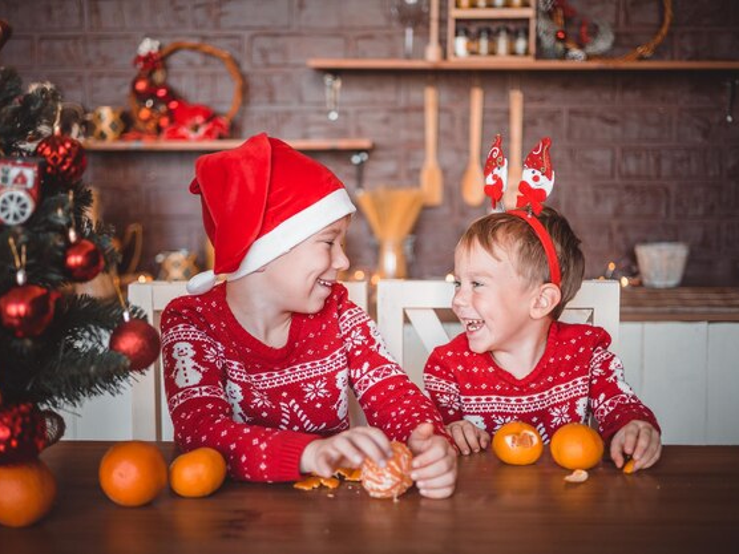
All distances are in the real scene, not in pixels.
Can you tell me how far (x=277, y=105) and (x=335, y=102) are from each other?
0.63 feet

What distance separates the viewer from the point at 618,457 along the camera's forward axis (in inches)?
38.0

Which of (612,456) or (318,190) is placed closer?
(612,456)

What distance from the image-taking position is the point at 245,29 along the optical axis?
2.54m

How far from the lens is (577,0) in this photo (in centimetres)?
251

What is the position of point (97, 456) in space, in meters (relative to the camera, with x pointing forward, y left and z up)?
(0.97, 0.34, -0.22)

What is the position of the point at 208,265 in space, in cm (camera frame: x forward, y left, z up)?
(258, 53, 4)

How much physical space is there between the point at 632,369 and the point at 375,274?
0.84 m

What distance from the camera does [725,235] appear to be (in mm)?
2608

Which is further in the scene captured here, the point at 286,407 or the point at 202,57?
the point at 202,57

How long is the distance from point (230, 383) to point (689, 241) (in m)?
1.93

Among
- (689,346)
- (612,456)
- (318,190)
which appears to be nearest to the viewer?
(612,456)

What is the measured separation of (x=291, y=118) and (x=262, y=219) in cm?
150

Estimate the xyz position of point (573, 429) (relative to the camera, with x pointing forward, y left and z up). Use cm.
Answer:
(96, -25, -19)

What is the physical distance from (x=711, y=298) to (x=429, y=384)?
47.8 inches

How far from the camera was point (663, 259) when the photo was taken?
238cm

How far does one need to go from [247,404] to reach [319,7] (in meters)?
1.71

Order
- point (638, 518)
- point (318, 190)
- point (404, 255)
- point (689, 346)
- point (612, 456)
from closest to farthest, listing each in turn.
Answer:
point (638, 518)
point (612, 456)
point (318, 190)
point (689, 346)
point (404, 255)

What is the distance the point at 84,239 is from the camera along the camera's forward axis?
2.51 ft

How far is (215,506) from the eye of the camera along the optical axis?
83 cm

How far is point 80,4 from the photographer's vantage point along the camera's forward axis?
8.36ft

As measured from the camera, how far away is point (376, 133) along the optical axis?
2588mm

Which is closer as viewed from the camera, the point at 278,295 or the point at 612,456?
the point at 612,456
